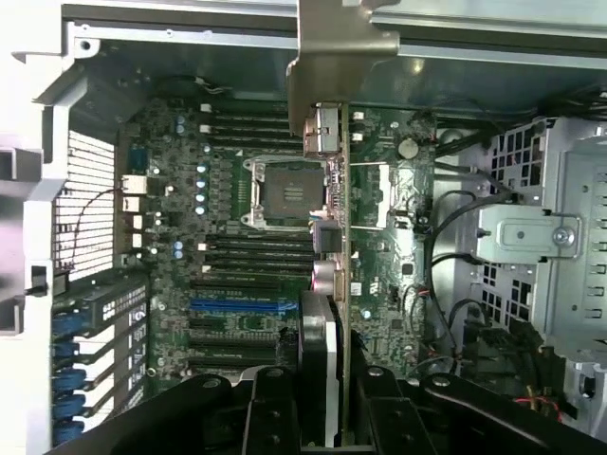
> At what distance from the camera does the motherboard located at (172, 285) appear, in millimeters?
381 millimeters
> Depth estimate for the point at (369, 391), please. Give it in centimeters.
9.7 centimeters
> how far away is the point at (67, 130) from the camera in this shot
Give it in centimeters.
23.9 centimeters
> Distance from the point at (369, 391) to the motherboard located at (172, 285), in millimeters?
322 millimeters
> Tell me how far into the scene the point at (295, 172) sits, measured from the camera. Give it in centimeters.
37.4 centimeters
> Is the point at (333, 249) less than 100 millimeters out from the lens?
nope
